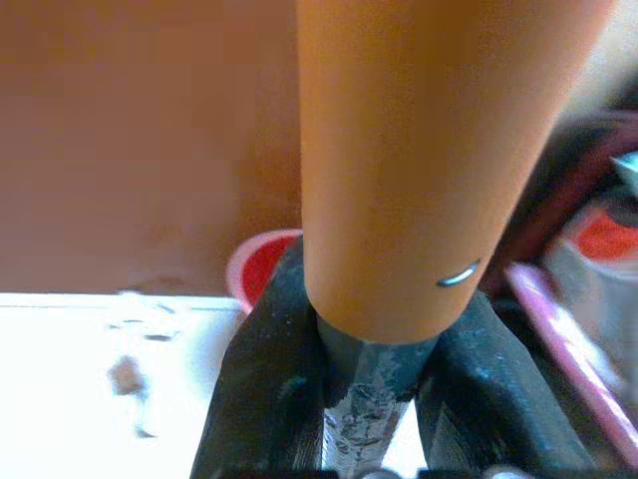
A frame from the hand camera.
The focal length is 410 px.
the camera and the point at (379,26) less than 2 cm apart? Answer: No
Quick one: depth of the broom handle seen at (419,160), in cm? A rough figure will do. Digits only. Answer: 5
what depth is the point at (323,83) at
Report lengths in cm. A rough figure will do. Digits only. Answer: 5
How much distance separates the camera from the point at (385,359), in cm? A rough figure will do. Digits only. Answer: 6
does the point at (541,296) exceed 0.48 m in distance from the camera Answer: Yes
